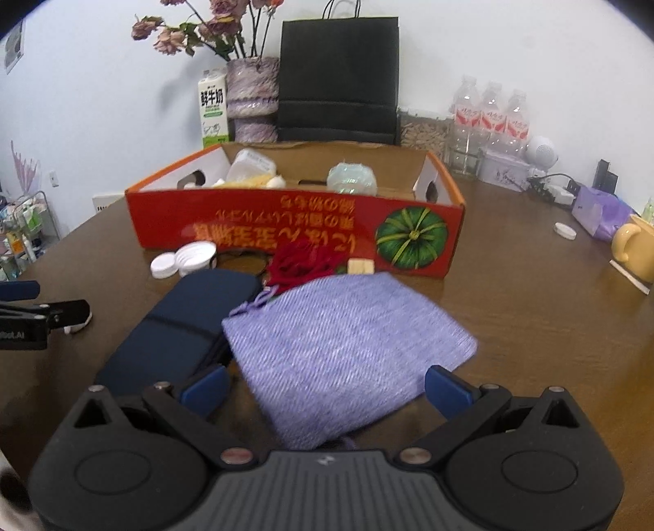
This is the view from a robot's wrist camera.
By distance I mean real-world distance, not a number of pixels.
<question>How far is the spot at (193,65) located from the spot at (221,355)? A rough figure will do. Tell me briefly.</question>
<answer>Estimated: 916 millimetres.</answer>
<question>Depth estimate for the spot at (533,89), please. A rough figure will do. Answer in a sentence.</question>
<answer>It's 477 millimetres away.</answer>
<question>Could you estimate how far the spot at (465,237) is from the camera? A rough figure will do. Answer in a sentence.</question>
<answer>The spot at (465,237) sits about 335 millimetres away.</answer>
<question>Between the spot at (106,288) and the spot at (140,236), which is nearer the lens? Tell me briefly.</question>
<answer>the spot at (106,288)</answer>
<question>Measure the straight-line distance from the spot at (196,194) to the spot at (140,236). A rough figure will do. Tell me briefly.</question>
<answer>About 108 millimetres.</answer>
